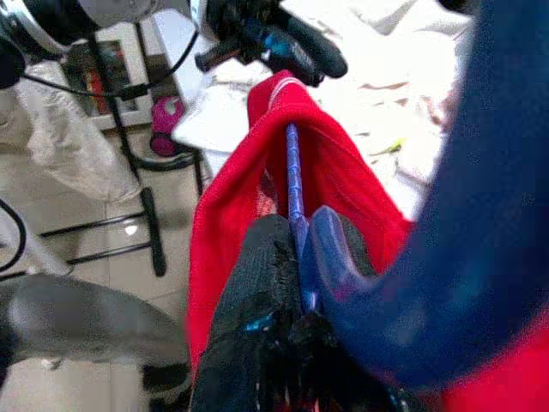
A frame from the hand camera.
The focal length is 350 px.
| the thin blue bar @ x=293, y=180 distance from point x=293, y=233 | 0.036 meters |
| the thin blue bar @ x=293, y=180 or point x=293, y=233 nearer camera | point x=293, y=233 |
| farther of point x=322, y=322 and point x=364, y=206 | point x=364, y=206 |
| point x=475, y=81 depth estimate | 0.050 meters |
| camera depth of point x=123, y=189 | 0.827 meters |
